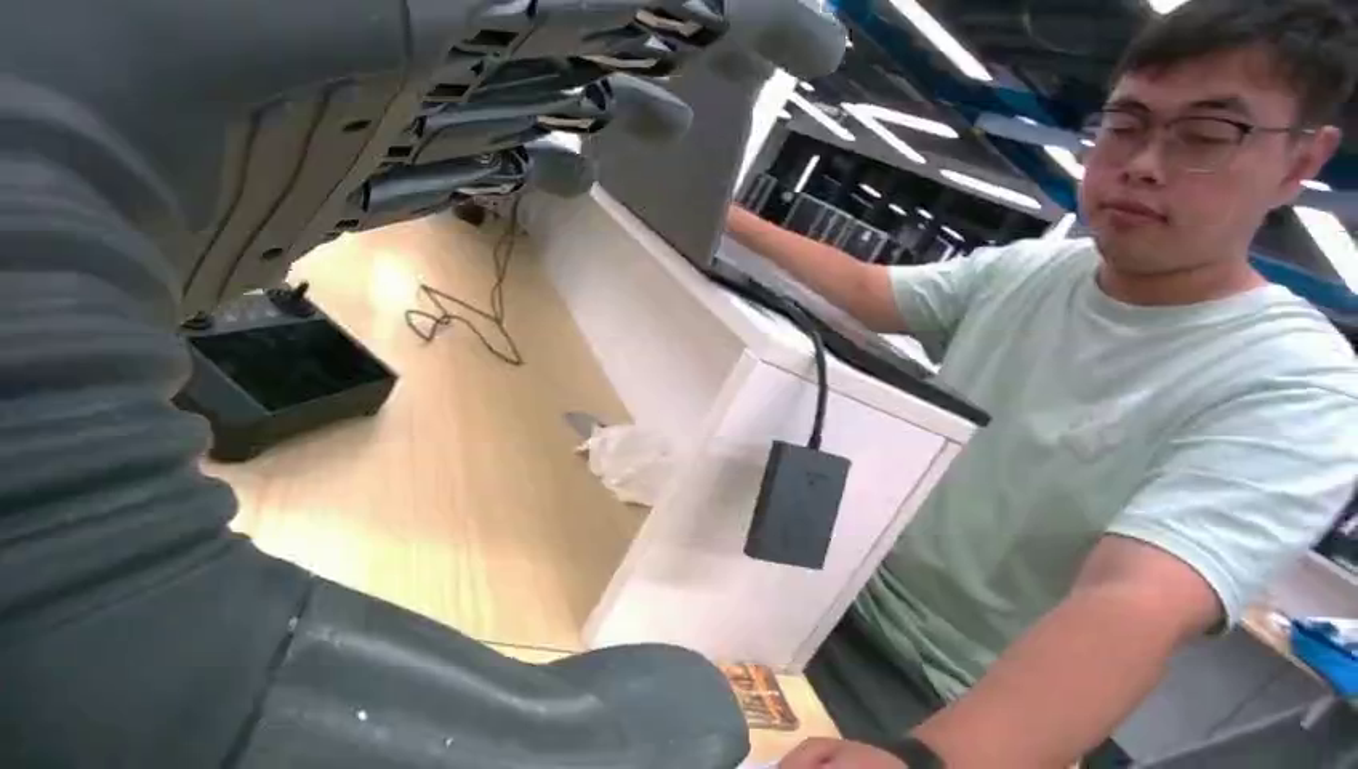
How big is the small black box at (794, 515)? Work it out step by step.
Real size ≈ 6.5 cm
Edges: (782, 562), (812, 450)
Size in pixels = √((812 − 782)² + (562 − 450)²) = 116 px
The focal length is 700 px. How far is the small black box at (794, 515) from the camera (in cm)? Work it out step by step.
Distance = focal length × real size ÷ size in pixels = 700 × 6.5 ÷ 116 = 39.2 cm
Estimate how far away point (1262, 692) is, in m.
1.986
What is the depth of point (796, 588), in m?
0.499
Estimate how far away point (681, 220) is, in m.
0.480
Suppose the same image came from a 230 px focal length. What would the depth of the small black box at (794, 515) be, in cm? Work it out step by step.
Distance = focal length × real size ÷ size in pixels = 230 × 6.5 ÷ 116 = 12.9 cm
